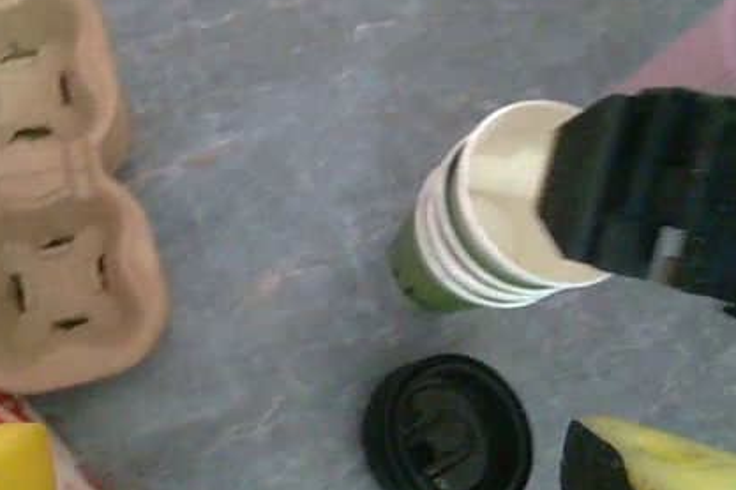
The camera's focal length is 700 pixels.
Sweeping sideways from the photo's centre, which direction gets you to the brown pulp cup carrier before you hit the edge, left or right?
[1] left
[2] right
=> [1] left
Turn the photo upside down with a half-turn. Is the black lid then to the left or right of the brown pulp cup carrier?
[1] left
[2] right
=> [1] left
